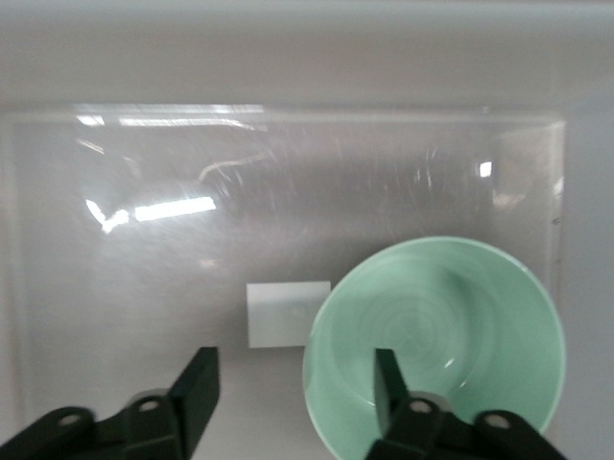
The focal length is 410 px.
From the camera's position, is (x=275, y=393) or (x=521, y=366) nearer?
(x=521, y=366)

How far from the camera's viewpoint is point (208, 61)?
0.149 m

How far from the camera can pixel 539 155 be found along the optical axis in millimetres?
218

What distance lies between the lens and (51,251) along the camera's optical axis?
210 mm

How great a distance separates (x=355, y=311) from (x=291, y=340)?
1.50 inches

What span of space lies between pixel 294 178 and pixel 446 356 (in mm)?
131

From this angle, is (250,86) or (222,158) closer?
(250,86)

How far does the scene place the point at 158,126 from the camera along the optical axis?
20.7cm

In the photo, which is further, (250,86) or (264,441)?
(264,441)

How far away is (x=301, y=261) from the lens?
0.217 m

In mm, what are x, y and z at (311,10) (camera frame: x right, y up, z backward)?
(1, 62, -113)

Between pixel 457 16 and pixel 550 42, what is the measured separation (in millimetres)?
41

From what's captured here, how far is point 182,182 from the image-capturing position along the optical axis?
0.689 ft

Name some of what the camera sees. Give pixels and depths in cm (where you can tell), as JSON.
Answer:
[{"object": "mint-green bowl", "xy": [443, 340], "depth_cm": 22.5}, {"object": "clear box", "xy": [140, 289]}, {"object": "white square label", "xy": [286, 313], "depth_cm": 21.9}]

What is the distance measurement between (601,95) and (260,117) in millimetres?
164

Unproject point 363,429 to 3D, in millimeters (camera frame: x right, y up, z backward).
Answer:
(30, -105, -211)

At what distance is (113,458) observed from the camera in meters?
0.105

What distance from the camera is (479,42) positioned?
133 millimetres
